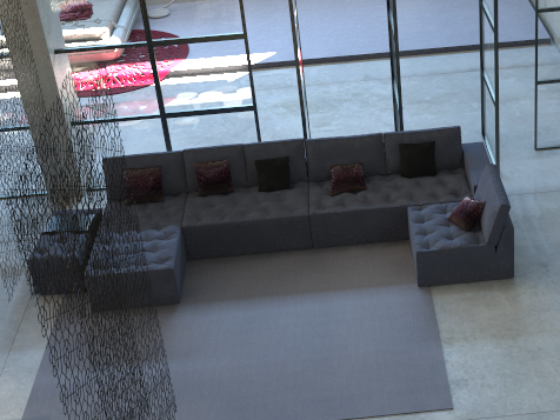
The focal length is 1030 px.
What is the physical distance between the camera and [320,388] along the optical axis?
352 inches

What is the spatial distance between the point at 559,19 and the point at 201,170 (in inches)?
170

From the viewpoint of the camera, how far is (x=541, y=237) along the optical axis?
10.5 m

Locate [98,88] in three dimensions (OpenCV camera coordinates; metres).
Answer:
(-2.03, -1.37, 11.84)

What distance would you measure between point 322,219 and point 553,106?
10.8ft

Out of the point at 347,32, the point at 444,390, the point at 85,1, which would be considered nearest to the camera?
the point at 444,390

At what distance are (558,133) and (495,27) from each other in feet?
6.26

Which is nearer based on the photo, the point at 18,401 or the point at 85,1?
the point at 18,401

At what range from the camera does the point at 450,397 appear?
8650mm

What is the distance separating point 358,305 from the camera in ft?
32.5

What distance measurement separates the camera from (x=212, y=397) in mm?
9046

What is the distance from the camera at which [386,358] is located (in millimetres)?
9186

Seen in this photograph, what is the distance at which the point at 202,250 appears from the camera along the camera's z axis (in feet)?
35.6

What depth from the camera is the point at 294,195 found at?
10959mm

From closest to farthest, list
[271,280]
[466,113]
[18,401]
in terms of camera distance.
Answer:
[18,401]
[271,280]
[466,113]

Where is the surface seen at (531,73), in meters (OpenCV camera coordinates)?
(3.49, -1.90, 14.02)

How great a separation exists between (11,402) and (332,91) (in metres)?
6.62

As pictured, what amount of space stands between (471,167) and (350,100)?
347cm

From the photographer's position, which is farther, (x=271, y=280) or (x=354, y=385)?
(x=271, y=280)

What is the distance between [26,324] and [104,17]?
3405 millimetres

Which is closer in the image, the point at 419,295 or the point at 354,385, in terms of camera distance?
the point at 354,385

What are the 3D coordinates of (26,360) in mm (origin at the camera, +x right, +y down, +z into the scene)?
(-2293, 1364, 9824)

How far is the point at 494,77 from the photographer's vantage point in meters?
11.1
